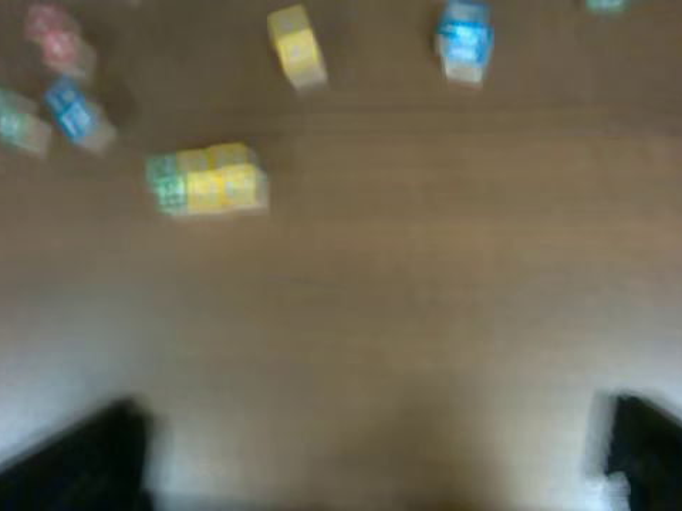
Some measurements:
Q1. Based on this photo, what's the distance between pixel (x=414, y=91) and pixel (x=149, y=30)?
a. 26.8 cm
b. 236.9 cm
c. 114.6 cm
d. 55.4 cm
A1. a. 26.8 cm

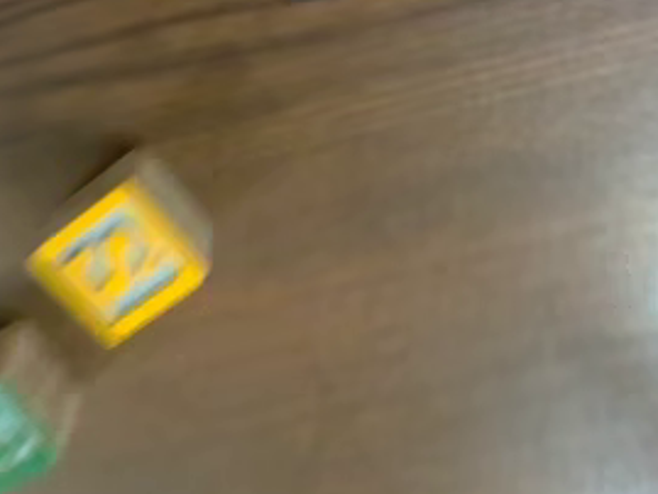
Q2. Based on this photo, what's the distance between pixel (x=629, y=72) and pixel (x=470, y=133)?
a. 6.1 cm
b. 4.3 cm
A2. b. 4.3 cm

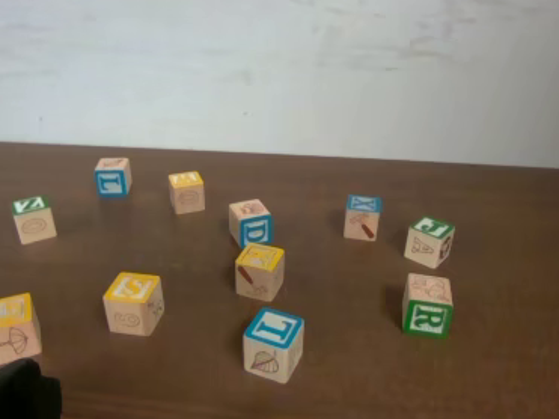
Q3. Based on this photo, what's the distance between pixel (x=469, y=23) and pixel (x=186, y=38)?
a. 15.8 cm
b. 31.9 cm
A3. b. 31.9 cm

